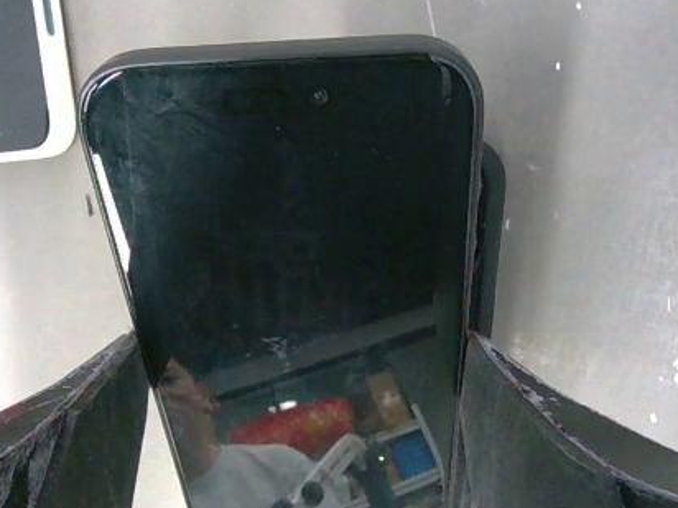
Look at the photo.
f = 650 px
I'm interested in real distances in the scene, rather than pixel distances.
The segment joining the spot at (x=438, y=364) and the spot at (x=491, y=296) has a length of 6.7cm.
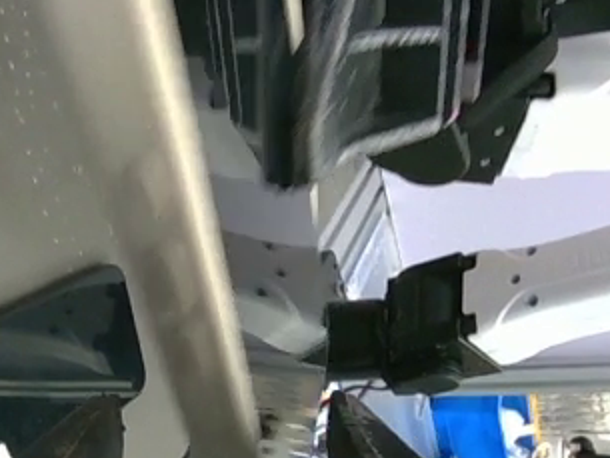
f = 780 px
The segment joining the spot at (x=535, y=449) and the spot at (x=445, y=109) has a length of 108.6cm.
